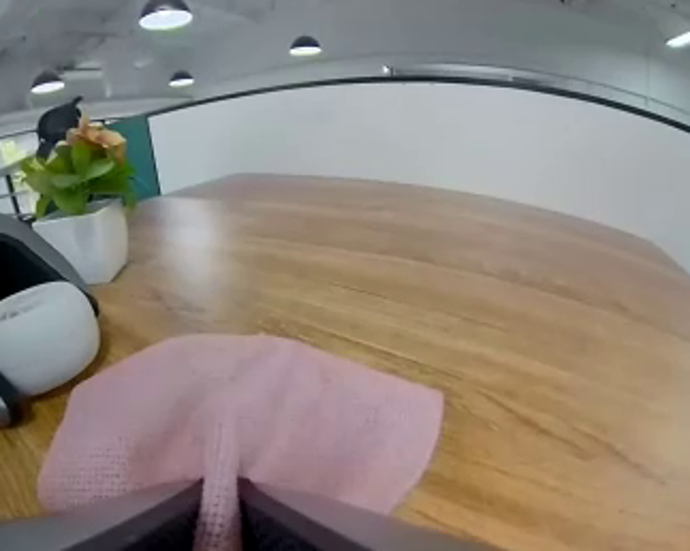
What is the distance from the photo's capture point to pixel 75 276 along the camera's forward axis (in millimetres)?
166

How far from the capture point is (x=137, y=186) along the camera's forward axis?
1060mm

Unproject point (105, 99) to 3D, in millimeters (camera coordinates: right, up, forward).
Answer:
(-3587, 3087, 4028)

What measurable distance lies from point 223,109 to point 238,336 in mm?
855

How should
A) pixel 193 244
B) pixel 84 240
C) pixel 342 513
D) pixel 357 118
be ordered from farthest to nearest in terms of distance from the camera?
pixel 357 118 → pixel 193 244 → pixel 84 240 → pixel 342 513

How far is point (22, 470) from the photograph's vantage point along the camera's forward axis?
73 mm

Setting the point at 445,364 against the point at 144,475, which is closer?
the point at 144,475

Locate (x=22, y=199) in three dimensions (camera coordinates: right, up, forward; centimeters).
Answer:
(-247.3, 74.0, 172.8)

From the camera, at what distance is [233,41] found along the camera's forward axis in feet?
16.90

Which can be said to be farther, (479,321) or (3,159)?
(3,159)

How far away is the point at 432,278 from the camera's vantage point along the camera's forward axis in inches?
11.57

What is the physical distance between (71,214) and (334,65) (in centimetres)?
647.0

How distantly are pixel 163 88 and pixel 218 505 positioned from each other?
6.58m

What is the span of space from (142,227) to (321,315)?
0.34 meters

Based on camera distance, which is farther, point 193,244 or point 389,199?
point 389,199

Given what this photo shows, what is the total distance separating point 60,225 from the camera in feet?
0.64

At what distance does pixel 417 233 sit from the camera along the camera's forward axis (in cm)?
41.4

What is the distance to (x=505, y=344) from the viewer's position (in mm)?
213

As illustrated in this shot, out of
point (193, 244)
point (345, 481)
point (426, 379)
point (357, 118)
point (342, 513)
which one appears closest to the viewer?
point (342, 513)

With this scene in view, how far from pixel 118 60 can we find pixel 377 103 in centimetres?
573.3

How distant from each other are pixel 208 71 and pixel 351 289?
6.88 metres

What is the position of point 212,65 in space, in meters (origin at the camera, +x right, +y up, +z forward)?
(-2.184, 4.079, 5.313)

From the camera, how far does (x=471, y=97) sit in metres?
0.66
